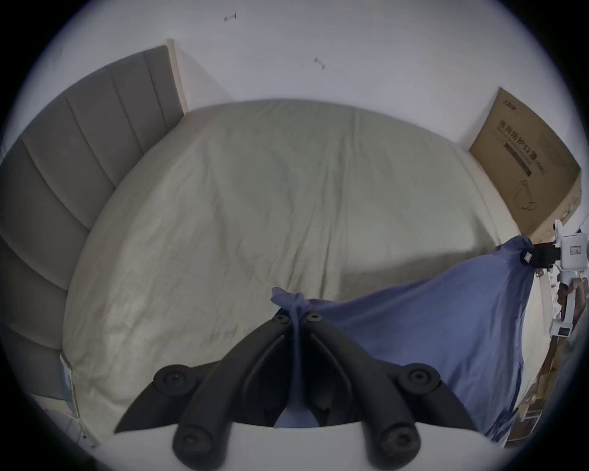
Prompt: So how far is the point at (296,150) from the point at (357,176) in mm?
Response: They're about 141 millimetres apart.

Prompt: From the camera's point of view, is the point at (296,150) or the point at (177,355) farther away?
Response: Probably the point at (296,150).

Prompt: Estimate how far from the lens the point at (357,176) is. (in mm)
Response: Looks like 308 millimetres.

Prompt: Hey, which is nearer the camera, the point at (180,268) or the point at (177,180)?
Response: The point at (180,268) is closer to the camera.

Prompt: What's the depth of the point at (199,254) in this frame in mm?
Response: It's roughly 218 millimetres from the lens.

